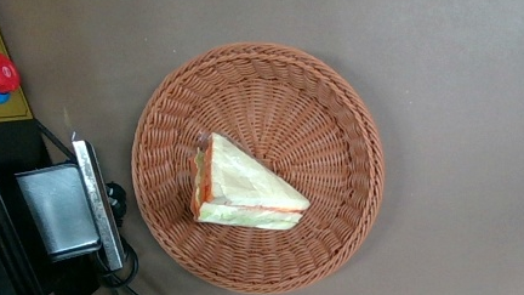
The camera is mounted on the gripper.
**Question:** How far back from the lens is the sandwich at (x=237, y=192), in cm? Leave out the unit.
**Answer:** 49.8

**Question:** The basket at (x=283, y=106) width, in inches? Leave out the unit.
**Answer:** 11.4

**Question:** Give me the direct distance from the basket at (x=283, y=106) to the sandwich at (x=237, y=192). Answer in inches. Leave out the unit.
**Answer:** 5.2

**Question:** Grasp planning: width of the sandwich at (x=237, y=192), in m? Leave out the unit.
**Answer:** 0.122

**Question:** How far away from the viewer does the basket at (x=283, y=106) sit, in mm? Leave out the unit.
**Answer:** 561

